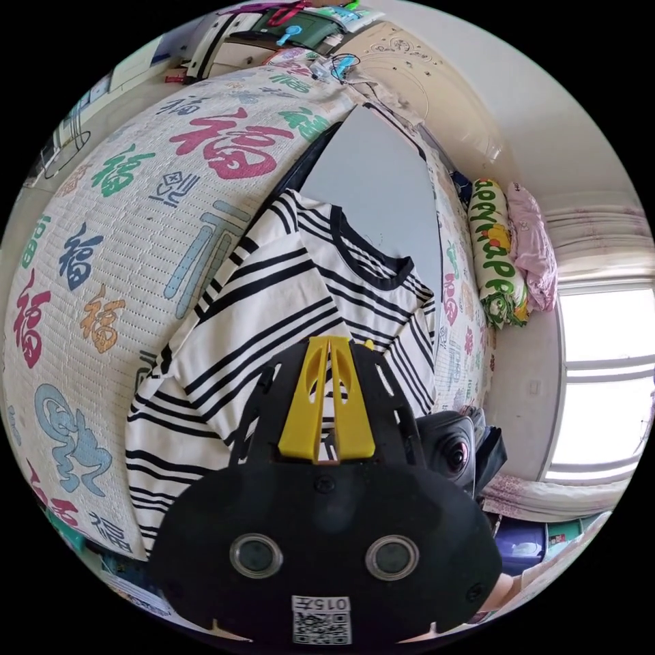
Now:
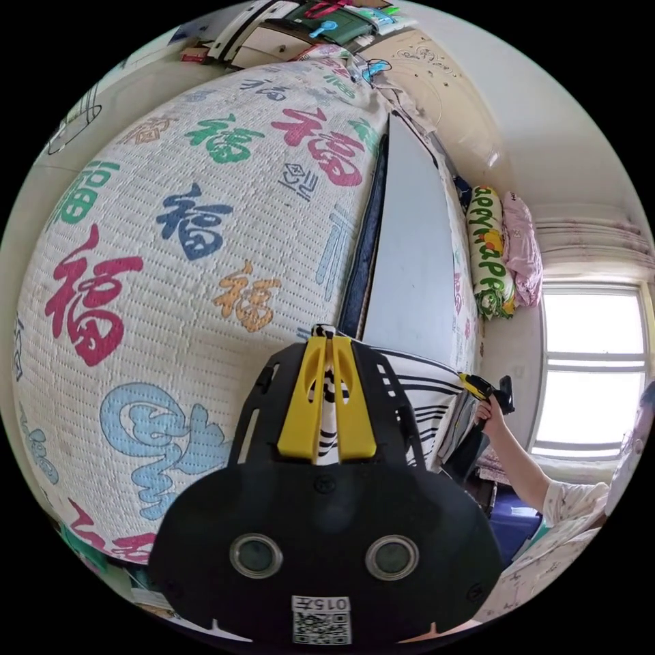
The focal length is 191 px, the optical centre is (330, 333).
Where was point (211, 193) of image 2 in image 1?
[92, 228]
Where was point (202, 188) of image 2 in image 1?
[87, 225]
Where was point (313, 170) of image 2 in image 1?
[196, 172]
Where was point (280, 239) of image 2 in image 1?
[132, 256]
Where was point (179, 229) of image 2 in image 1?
[68, 266]
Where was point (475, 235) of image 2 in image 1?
[478, 233]
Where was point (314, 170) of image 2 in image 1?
[197, 172]
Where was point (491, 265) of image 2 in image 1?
[497, 264]
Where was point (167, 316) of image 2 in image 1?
[58, 336]
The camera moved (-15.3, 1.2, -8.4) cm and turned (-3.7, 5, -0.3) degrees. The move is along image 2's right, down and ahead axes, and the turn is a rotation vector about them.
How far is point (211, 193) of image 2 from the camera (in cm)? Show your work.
Same point in image 1: (92, 228)
Lens distortion: too large to triangulate
Depth by eye: about 13.2 cm
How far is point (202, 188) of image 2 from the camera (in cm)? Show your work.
Same point in image 1: (87, 225)
Lens distortion: too large to triangulate
Depth by eye: about 12.6 cm
